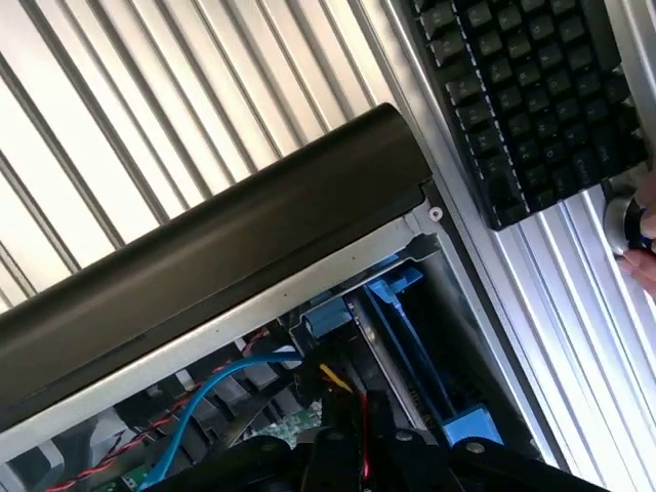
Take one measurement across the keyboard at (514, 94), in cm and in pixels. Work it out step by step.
Real span ≈ 12.5 cm
Endpoints: (447, 117), (619, 59)
Span in the image = √((619 - 447)² + (117 - 59)²) = 182 px
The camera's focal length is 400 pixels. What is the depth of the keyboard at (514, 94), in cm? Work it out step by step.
Depth = focal length · real span / span in the image = 400 · 12.5 / 182 = 27.5 cm
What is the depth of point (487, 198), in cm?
29.7
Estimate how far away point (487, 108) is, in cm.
27.6
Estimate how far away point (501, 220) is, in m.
0.300
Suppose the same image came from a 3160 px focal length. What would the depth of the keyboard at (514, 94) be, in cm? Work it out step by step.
Depth = focal length · real span / span in the image = 3160 · 12.5 / 182 = 217.0 cm
